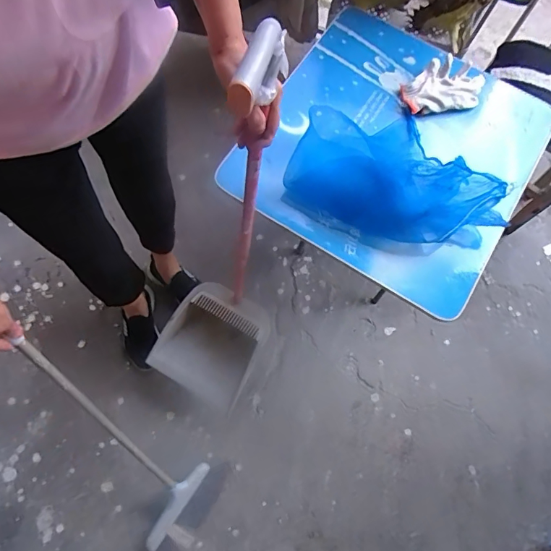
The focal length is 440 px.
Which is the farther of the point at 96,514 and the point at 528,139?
the point at 96,514

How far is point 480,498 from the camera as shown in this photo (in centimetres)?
119.4

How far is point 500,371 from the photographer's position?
4.310 ft

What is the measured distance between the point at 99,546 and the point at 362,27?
4.674 feet

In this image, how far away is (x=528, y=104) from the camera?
3.273 feet

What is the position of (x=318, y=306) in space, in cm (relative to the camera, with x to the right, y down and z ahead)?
(13.4, 9.6, 135.5)

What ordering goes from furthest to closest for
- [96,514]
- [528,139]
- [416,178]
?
[96,514], [528,139], [416,178]

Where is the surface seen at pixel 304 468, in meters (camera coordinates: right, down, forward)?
(0.081, 0.534, 1.202)

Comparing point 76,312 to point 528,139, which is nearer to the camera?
point 528,139

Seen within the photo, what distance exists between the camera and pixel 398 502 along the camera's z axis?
117.6cm

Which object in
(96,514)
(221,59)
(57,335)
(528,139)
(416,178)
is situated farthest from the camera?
(57,335)

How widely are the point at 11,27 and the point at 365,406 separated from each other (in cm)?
119.4

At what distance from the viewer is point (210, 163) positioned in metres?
1.47

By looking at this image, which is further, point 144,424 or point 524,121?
point 144,424

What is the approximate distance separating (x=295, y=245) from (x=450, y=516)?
88.1 centimetres

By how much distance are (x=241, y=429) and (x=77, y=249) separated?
687 millimetres

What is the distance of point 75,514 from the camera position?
111.5cm

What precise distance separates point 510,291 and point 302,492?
0.89 meters

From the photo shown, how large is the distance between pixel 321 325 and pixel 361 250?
0.51 meters

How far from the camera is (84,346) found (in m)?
1.26

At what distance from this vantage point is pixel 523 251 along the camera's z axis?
1.44 m

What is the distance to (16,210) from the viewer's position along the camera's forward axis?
2.322 feet

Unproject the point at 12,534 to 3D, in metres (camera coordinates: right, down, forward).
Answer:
(-0.652, 0.643, 1.081)
